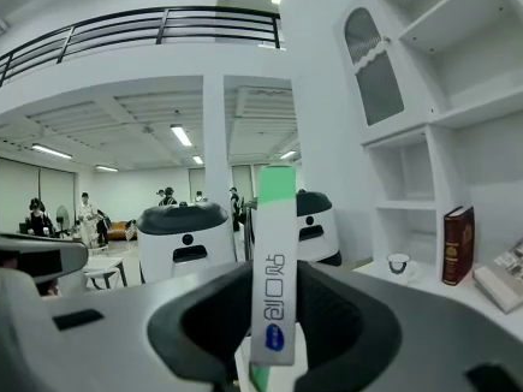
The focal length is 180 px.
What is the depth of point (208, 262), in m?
0.86
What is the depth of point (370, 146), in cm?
69.7
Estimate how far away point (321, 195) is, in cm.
116.1
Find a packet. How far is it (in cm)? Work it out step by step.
Pixel: (274, 273)
Edge pixels: (252, 265), (296, 266)
Size in pixels = sqrt((296 - 252)^2 + (266 - 265)^2) = 44 px
Physical size ≈ 2.4 cm
Depth = focal length * physical size / size in pixels = 180 * 2.4 / 44 = 9.8 cm
